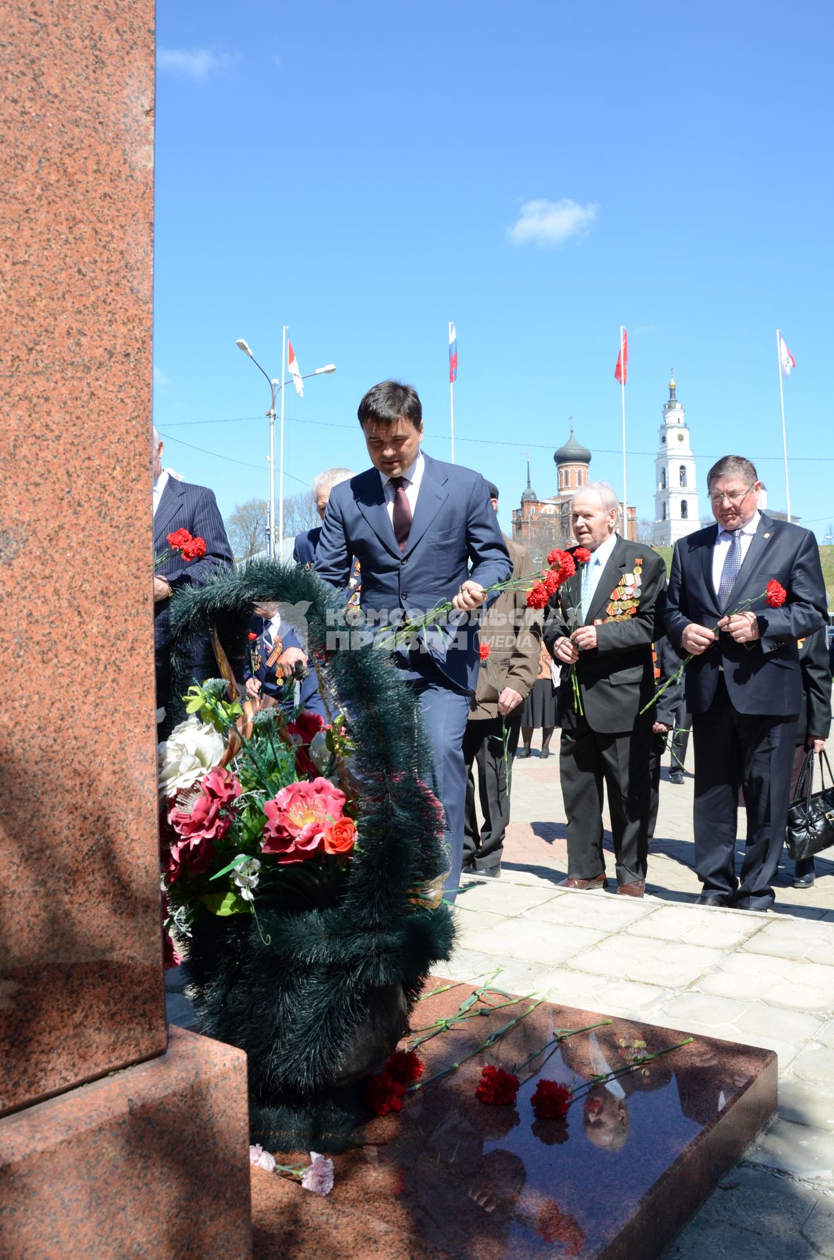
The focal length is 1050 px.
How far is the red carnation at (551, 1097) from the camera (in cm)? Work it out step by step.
Edge pixels: (530, 1099), (572, 1099)
True size ~ 9.9 cm
Size in the image = 572 - 530 = 42 px
Distance from the camera = focal length * true size / size in the image = 1050 * 9.9 / 42 = 247.5 cm
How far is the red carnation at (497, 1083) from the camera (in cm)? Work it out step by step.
Edge pixels: (478, 1082), (517, 1093)
True size ~ 9.8 cm
Size in the image = sqrt((517 - 478)**2 + (1093 - 1082)**2) = 41 px
Distance from the camera = focal length * true size / size in the image = 1050 * 9.8 / 41 = 251.0 cm
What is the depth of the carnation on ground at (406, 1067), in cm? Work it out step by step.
Edge pixels: (384, 1067), (423, 1067)
True size ~ 9.9 cm
Size in the image = 423 - 384 = 39 px
Distance from the camera = focal length * true size / size in the image = 1050 * 9.9 / 39 = 266.5 cm
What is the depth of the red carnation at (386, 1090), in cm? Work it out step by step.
Edge pixels: (382, 1070), (382, 1116)
True size ~ 10.8 cm
Size in the image = 1116 - 1070 = 46 px
Distance from the camera = focal length * true size / size in the image = 1050 * 10.8 / 46 = 246.5 cm
